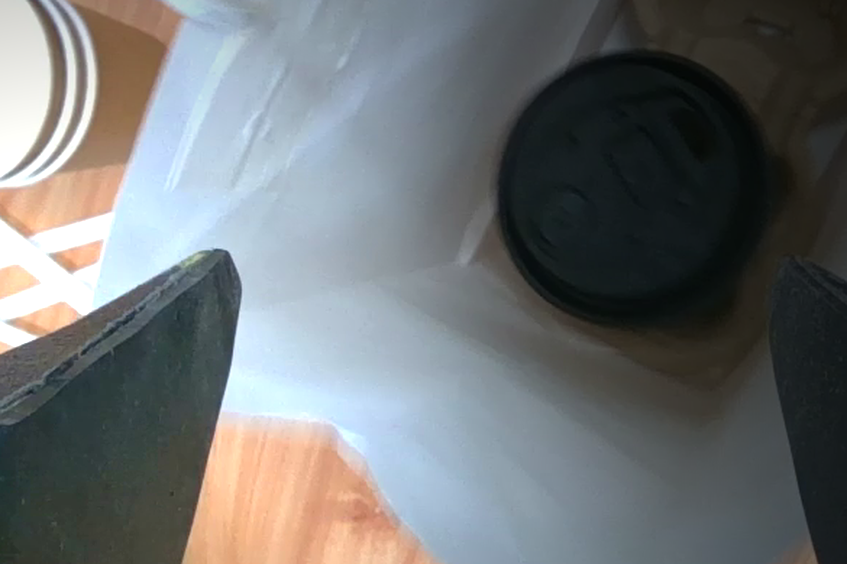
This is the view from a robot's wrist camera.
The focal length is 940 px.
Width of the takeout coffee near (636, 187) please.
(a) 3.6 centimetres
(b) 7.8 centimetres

(b) 7.8 centimetres

